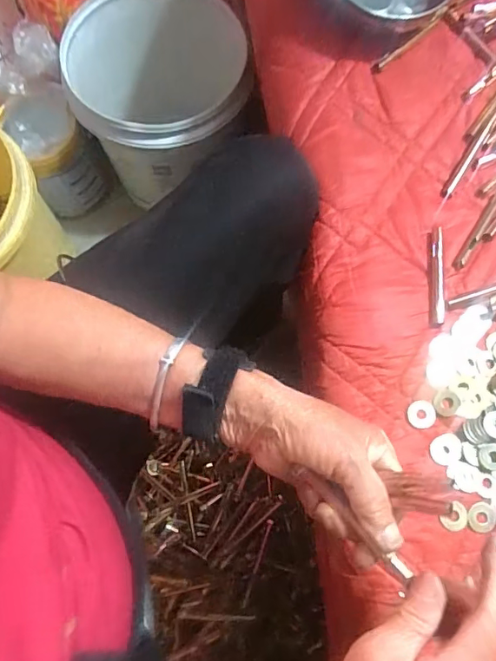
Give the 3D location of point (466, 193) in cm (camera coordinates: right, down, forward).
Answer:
(20.4, -12.8, 45.3)

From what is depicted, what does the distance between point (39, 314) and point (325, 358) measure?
0.727 feet

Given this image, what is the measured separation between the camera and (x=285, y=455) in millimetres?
316

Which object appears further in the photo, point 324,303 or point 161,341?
point 324,303

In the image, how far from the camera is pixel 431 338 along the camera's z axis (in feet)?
1.352

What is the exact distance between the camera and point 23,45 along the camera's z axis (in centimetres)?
82.5

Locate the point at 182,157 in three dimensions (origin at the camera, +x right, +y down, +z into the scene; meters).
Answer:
(-0.096, -0.259, 0.760)

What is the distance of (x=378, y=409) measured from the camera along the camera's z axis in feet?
1.300

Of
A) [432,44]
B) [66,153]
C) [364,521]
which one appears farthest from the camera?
[66,153]

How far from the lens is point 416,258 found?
43.2 centimetres

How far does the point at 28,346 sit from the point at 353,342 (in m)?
0.244

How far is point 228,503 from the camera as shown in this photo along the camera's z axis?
63.1 centimetres

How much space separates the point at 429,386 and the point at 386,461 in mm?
105

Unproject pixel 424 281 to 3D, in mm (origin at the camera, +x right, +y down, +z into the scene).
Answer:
(156, -43, 427)

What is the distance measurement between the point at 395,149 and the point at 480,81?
119mm

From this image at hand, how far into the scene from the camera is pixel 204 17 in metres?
0.830

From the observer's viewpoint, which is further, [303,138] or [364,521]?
[303,138]

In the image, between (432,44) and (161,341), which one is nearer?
(161,341)

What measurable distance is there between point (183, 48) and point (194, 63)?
32mm

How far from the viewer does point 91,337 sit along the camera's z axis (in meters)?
0.333

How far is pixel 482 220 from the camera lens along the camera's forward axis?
1.465 ft

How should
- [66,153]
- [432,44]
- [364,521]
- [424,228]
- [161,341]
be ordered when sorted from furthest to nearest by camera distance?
1. [66,153]
2. [432,44]
3. [424,228]
4. [161,341]
5. [364,521]

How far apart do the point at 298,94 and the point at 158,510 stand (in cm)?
52.3
